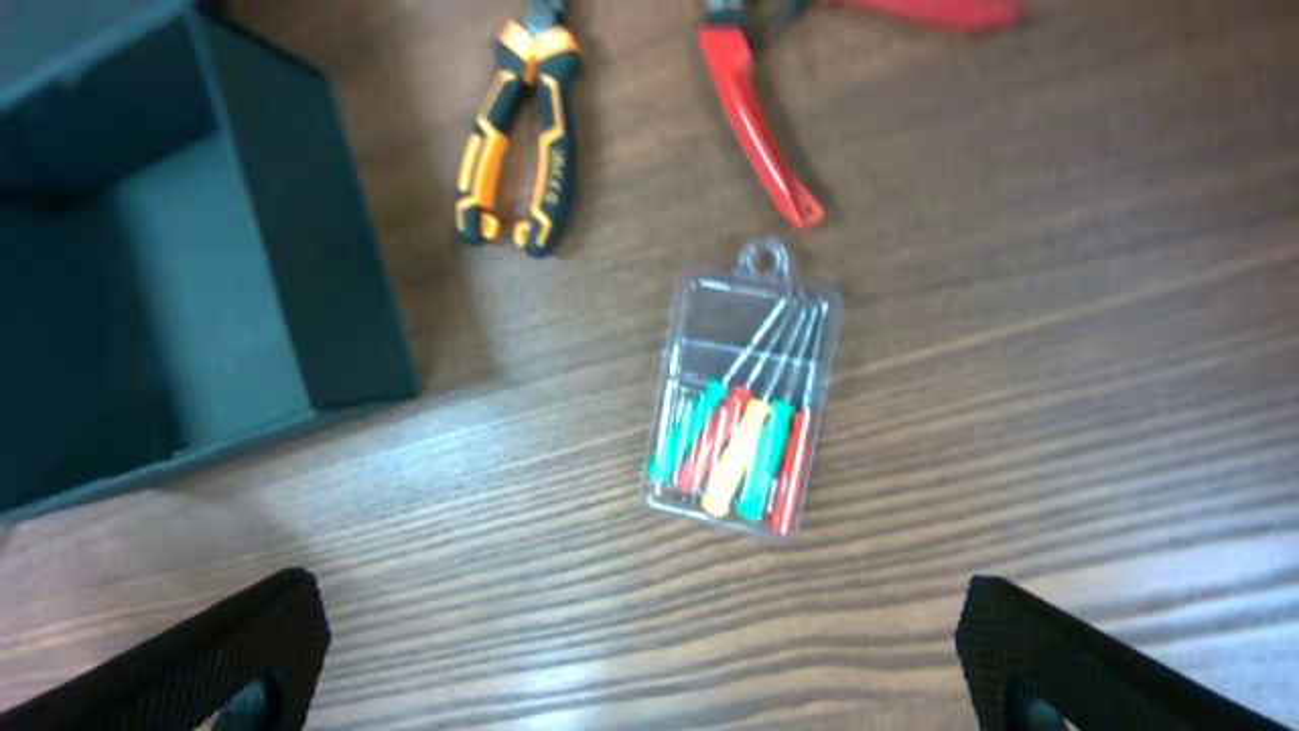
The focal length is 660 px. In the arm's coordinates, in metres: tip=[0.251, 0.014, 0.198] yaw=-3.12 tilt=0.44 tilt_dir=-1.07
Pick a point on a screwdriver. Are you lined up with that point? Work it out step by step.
Screwdriver: at (737, 457)
Where the gripper would land: (741, 425)
Error right in the image ≈ -0.001 m
Error up in the image ≈ -0.014 m
Image right, in the arm's axes = (cos(yaw), sin(yaw)) = (cos(-3.12), sin(-3.12)) = (-1.000, -0.022)
Image up, in the arm's axes = (-sin(yaw), cos(yaw)) = (0.022, -1.000)
Move = error right · image right + error up · image up = -0.001 · (-1.000, -0.022) + (-0.014) · (0.022, -1.000) = (0.001, 0.014) m
Goal = tip + move = (0.251, 0.014) + (0.001, 0.014) = (0.252, 0.028) m
Distance to move = √(0.001² + 0.014²) = 0.014 m
Lined up (within 0.02 m)? 0.014 < 0.02, so yes
